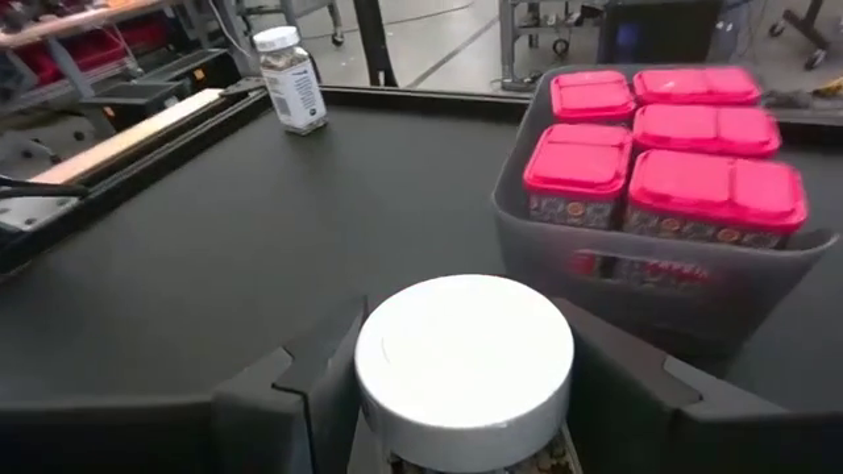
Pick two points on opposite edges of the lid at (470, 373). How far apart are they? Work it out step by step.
True span: about 3.8 cm
Edges: (357, 373), (568, 373)
Apparent span = 568 - 357 = 211 px
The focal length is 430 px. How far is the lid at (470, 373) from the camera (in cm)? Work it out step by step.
Depth = focal length * true span / apparent span = 430 * 3.8 / 211 = 7.7 cm
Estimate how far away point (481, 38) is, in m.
3.198
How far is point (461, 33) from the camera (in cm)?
328.7
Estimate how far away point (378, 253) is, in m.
0.324
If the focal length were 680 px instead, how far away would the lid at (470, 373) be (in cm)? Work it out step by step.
Depth = focal length * true span / apparent span = 680 * 3.8 / 211 = 12.2 cm
